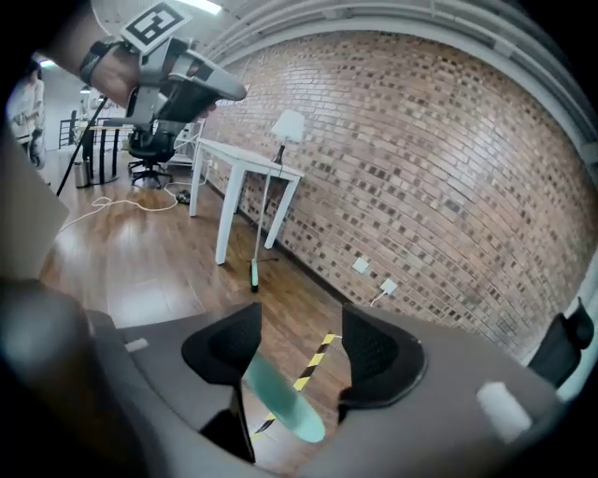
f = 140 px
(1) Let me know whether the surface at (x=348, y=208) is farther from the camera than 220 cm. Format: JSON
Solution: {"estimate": false}
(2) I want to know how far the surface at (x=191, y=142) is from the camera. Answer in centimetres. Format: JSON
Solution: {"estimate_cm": 224.6}
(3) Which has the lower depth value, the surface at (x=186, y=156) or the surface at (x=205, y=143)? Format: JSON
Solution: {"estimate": "surface at (x=205, y=143)"}
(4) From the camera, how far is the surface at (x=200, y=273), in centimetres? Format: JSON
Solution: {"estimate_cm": 79.5}
